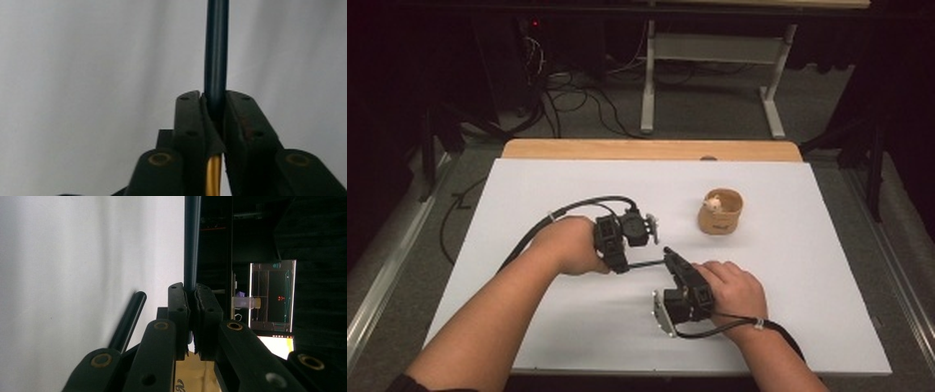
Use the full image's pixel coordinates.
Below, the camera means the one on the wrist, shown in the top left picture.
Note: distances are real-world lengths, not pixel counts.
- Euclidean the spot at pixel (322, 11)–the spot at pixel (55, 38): 0.16 m.
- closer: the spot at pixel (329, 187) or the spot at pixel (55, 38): The spot at pixel (329, 187).
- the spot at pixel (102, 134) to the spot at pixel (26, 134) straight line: 0.05 m.
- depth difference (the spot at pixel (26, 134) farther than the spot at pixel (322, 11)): 0.03 m.
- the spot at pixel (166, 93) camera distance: 0.18 m.
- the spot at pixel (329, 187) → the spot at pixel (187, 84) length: 0.13 m.
